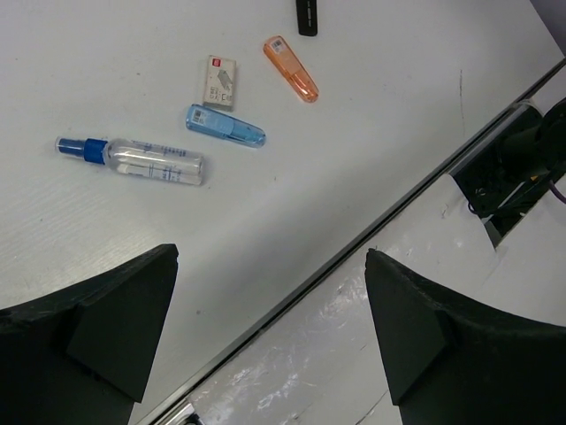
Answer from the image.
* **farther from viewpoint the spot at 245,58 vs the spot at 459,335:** the spot at 245,58
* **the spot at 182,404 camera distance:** 32 cm
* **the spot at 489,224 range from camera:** 47 cm
